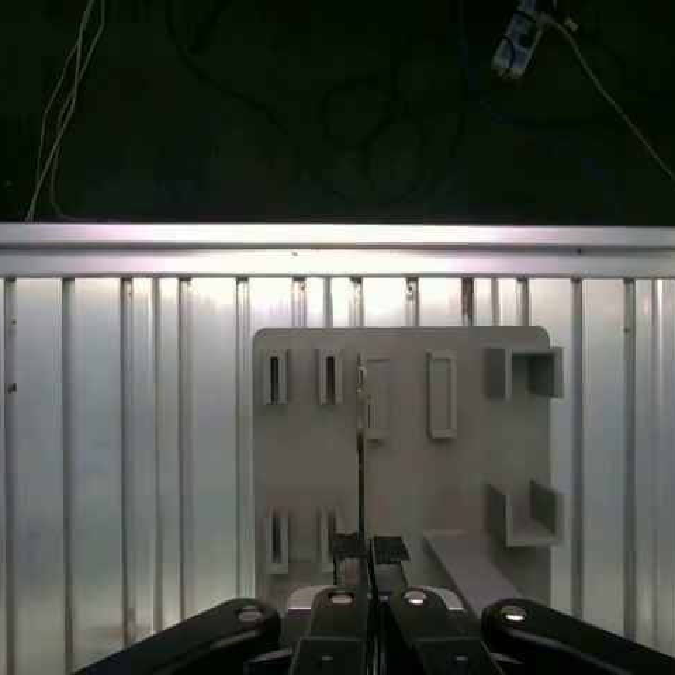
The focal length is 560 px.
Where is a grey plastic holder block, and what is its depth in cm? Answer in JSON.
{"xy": [456, 460], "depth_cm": 38.7}
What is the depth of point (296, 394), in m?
0.382
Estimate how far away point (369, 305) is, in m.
0.393
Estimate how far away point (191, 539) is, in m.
0.386
